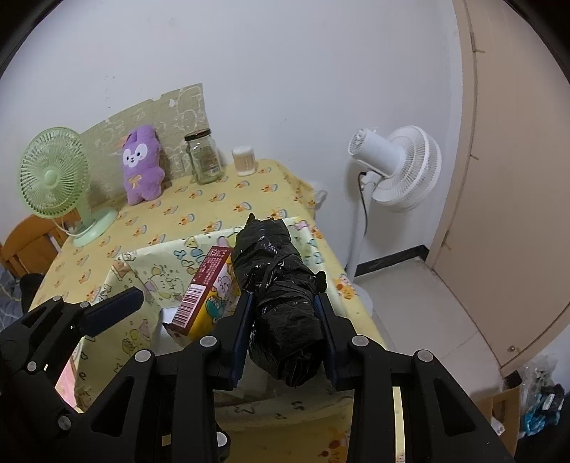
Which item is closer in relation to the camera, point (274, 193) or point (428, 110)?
point (274, 193)

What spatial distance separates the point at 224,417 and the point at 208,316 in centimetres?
6.4

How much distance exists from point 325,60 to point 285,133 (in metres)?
0.281

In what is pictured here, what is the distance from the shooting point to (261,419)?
78 mm

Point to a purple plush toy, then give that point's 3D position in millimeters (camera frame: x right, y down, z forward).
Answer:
(143, 164), at (-376, -215, 474)

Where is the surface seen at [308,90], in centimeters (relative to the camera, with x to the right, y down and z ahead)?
(7.7, -46.5, 54.2)

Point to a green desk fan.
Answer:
(53,175)

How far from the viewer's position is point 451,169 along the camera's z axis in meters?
0.792

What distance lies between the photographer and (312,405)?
0.264 ft

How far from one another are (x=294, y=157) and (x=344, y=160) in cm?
18.4

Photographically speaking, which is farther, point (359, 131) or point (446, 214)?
point (446, 214)

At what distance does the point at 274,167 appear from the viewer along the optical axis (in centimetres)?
57.0

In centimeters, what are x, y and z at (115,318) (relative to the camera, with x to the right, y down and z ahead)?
(-11.3, 5.0, 11.0)

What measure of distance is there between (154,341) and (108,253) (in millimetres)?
294

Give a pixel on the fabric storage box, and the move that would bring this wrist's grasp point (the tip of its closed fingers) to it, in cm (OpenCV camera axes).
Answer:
(150, 264), offset (-13.4, -1.7, 6.1)

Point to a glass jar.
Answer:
(205, 157)

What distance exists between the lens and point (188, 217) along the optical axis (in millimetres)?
420

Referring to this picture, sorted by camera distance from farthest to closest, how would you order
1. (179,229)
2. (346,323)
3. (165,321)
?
(179,229)
(165,321)
(346,323)

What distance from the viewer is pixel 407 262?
1.196m

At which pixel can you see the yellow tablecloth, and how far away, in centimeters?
(221, 214), 40.9 centimeters

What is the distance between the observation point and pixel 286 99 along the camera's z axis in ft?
1.809

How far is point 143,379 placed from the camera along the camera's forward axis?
52 millimetres
